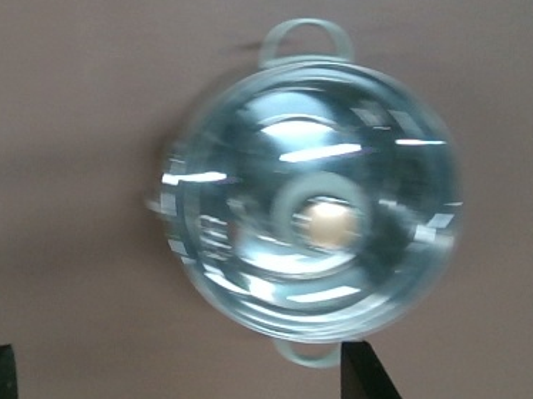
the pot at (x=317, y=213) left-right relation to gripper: Right.
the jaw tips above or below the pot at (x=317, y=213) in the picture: Below.
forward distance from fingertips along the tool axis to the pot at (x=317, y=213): 25.1 cm.
